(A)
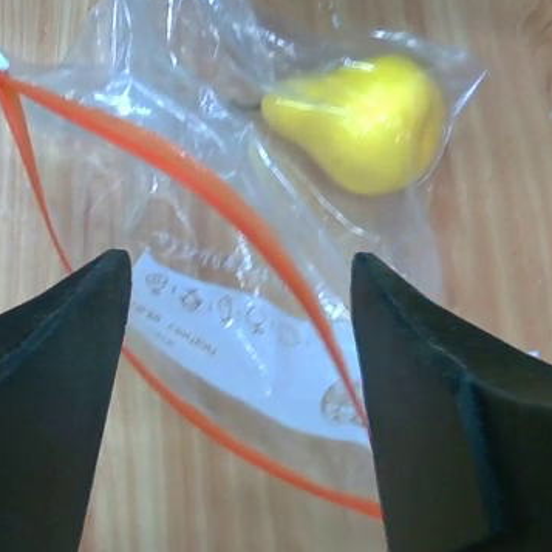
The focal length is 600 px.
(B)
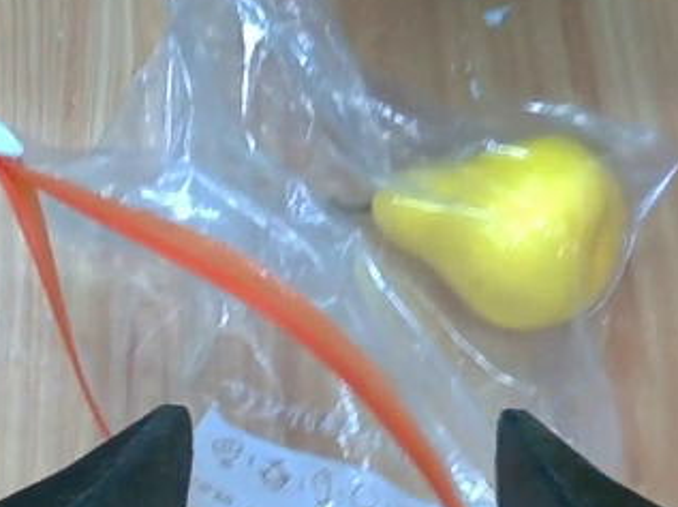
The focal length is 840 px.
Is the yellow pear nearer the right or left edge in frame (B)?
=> right
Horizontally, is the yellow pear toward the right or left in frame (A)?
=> right
